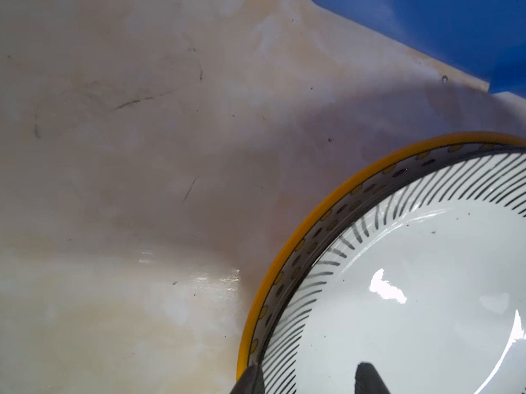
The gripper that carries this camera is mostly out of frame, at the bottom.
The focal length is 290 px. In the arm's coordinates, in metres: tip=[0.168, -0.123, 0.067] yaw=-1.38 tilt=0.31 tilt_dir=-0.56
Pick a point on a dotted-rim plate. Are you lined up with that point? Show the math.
Dotted-rim plate: pixel (328, 214)
Spot straight below the gripper: (286, 328)
Error right in the picture: about 0.016 m
Error up in the picture: about 0.049 m
Picture right, in the arm's axes = (cos(yaw), sin(yaw)) = (cos(-1.38), sin(-1.38)) = (0.190, -0.982)
Picture up, in the arm's axes = (-sin(yaw), cos(yaw)) = (0.982, 0.190)
Move = error right * picture right + error up * picture up = 0.016 * (0.190, -0.982) + 0.049 * (0.982, 0.190) = (0.051, -0.006) m
New position = tip + move = (0.168, -0.123) + (0.051, -0.006) = (0.219, -0.129) m
Length of the move = sqrt(0.051^2 + (-0.006)^2) = 0.051 m
Lined up (within 0.02 m)? 0.051 >= 0.02, so no
